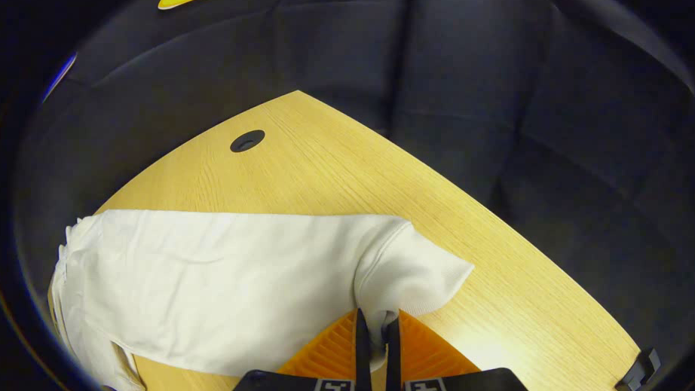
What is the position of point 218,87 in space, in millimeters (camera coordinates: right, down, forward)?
(-229, -217, 342)

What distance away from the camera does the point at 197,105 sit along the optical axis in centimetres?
34.2

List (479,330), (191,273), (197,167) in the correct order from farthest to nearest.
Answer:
(197,167)
(191,273)
(479,330)

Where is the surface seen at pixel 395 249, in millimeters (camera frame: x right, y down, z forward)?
(34, 43, 164)

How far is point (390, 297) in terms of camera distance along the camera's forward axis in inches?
5.37

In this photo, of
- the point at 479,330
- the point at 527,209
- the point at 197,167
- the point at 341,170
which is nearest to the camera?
the point at 479,330

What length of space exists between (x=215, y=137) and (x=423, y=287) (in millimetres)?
403

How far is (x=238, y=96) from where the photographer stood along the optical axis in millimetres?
386

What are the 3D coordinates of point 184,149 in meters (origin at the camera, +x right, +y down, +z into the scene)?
(-0.299, -0.100, 0.361)

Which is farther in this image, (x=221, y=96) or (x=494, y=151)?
(x=494, y=151)

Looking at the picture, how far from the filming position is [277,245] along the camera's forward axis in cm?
19.4

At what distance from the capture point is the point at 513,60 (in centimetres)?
29.7

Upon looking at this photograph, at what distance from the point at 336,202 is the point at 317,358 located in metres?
0.162

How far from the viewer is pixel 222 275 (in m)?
0.176

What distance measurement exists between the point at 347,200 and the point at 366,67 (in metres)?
0.368

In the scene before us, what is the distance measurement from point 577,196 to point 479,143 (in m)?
0.253

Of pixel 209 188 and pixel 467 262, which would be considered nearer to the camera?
pixel 467 262

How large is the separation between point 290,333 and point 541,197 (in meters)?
0.530

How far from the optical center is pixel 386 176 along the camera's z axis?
0.794 feet

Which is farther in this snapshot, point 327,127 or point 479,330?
point 327,127

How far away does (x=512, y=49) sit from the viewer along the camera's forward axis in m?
0.282

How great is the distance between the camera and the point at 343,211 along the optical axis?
0.218m

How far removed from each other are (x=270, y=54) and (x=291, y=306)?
433 mm
